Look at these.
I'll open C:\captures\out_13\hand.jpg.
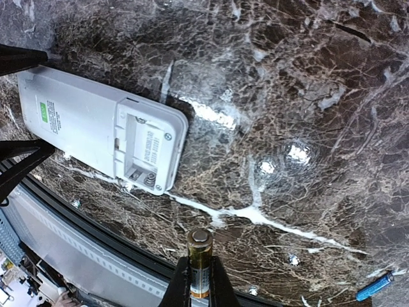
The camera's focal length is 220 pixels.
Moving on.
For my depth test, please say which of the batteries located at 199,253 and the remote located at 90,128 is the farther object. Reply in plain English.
The remote is further.
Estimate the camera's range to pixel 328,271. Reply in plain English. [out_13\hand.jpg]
140 mm or so.
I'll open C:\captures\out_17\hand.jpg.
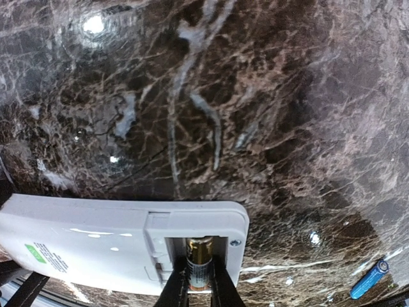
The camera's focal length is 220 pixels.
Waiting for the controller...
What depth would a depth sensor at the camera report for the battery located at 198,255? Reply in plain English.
76 mm or so.
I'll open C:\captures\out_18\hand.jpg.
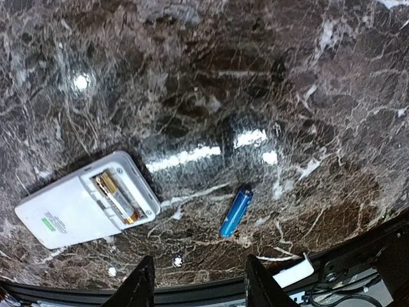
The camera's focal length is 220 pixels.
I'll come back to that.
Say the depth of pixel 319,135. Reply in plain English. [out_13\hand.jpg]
Depth: 93 mm.
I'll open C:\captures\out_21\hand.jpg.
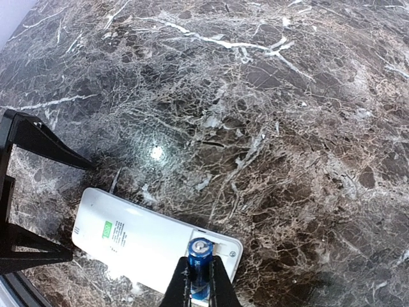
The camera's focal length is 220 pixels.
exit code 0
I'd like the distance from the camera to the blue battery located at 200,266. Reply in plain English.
About 82 mm from the camera.
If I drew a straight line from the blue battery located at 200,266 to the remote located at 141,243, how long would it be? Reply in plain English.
Approximately 78 mm.
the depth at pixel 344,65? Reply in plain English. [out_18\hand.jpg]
The camera is 111 mm from pixel 344,65.
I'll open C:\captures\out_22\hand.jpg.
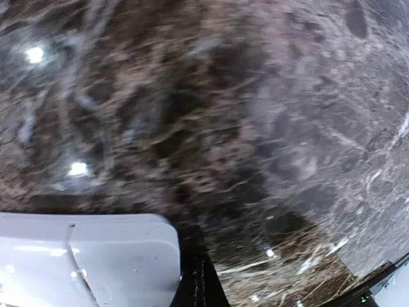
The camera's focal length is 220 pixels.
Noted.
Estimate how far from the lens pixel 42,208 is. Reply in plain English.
I'd say 68 mm.
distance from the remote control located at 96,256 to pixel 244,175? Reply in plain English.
approx 60 mm
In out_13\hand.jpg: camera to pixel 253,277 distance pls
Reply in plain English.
Depth: 172 mm.
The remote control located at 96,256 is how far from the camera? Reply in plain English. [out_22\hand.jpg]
Roughly 63 mm.
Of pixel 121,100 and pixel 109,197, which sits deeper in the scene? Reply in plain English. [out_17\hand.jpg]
It's pixel 109,197.
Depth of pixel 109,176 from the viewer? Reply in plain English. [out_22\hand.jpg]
Around 69 mm.
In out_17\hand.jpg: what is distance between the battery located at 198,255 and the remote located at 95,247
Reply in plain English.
Roughly 39 mm.
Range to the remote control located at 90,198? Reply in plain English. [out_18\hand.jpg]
About 137 mm.
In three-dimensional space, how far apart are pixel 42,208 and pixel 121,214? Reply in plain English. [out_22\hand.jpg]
About 33 mm apart.
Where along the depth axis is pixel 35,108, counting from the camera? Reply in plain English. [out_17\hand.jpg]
I'd estimate 63 mm.
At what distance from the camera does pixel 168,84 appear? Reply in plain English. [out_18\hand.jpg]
That's 120 mm.
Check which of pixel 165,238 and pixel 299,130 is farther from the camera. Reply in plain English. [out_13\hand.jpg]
Pixel 165,238 is deeper.
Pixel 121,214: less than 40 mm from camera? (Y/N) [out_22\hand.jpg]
N.
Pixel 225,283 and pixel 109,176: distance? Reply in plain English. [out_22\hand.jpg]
Roughly 88 mm.
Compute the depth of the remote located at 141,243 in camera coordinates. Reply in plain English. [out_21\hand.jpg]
Depth: 146 mm.
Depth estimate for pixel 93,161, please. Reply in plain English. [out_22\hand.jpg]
Roughly 66 mm.
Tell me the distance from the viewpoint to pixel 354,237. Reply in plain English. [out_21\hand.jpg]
Somewhere near 125 mm.
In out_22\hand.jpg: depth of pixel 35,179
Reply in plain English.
It's 63 mm away.
